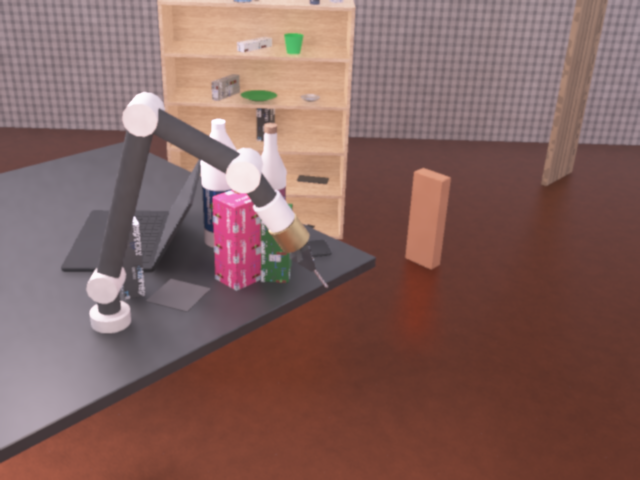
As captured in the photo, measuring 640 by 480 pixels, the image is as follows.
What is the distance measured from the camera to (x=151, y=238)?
1793 mm

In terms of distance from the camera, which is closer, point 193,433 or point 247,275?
point 247,275

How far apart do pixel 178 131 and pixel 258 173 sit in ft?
0.52

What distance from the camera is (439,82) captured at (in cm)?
470.8

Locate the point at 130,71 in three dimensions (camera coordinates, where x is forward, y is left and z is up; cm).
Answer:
(464.4, 121.7, 108.2)

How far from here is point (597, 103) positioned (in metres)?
4.79

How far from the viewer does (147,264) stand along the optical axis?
168.0 cm

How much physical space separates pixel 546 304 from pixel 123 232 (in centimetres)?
217.9

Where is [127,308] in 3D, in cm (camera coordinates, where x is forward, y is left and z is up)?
(147.2, 39.2, -13.9)

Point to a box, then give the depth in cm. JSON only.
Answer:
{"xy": [236, 240], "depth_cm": 155.6}

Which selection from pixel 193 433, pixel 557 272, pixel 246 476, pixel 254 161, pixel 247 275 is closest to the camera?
pixel 254 161

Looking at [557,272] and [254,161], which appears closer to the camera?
[254,161]

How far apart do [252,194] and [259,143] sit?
215.2 cm

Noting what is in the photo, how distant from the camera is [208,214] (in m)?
1.75

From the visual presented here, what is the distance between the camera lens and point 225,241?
1.58 m

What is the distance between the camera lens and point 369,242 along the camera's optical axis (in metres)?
3.51

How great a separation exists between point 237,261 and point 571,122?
314.4 centimetres

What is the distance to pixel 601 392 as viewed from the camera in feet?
8.39
